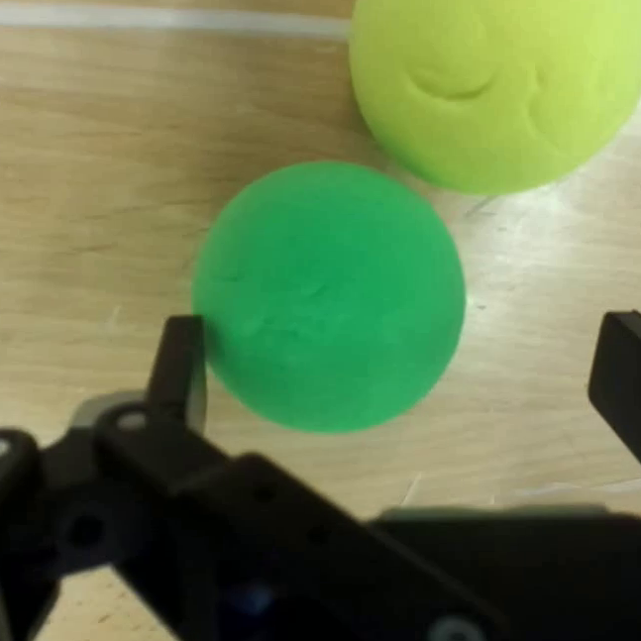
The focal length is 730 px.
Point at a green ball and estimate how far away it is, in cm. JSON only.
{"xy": [330, 297], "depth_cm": 13.7}
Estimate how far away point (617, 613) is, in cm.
7.8
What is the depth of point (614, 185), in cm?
20.2
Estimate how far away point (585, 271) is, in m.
0.210
